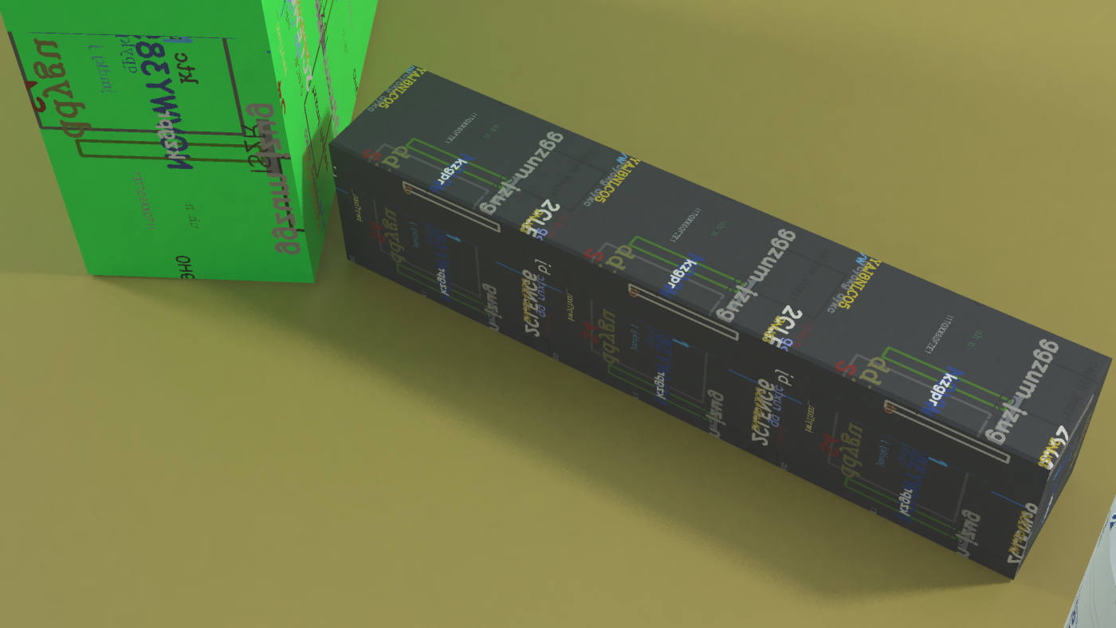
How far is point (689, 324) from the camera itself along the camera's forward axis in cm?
39.5

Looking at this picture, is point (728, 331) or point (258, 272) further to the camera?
point (258, 272)

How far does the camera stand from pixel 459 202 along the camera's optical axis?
415 millimetres

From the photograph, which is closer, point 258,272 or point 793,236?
point 793,236

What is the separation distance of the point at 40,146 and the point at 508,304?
162 millimetres

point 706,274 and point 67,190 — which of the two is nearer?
point 706,274

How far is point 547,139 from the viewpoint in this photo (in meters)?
0.429

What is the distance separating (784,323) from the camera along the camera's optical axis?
38.6 centimetres

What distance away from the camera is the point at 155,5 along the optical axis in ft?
1.274

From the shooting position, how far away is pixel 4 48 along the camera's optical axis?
52.8cm

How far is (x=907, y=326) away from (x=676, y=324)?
0.054m

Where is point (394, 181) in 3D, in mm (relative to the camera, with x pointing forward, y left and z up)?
(425, 42, 34)

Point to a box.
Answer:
(721, 315)

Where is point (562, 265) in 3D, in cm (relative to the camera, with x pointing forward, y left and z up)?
(40.8, -0.1, 1.2)

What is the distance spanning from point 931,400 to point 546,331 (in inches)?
4.18

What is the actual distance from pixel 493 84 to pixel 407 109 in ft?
0.257

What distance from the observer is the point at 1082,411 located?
368 mm

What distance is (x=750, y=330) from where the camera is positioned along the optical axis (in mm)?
385
